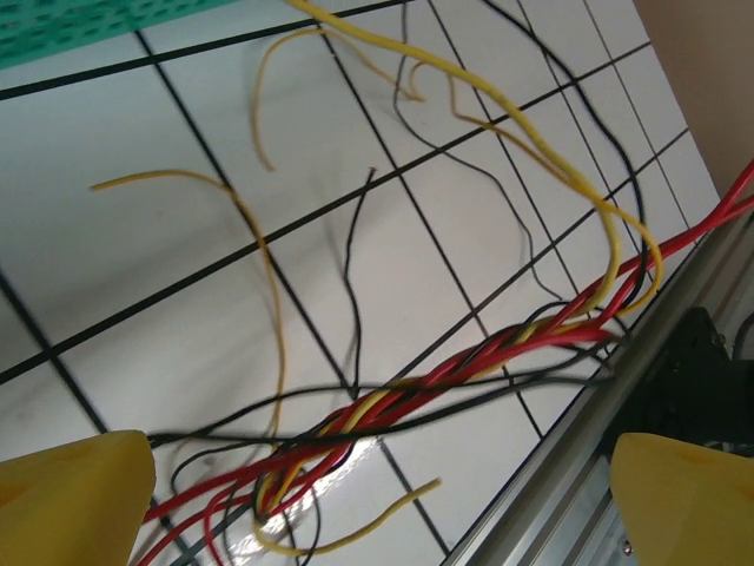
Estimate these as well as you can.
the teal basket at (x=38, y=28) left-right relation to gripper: left
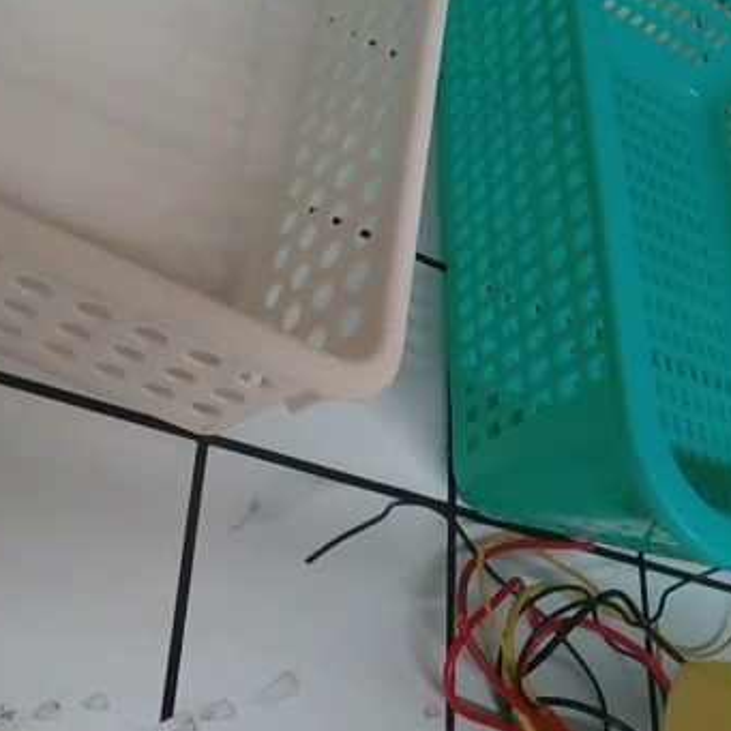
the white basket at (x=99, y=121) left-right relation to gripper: left
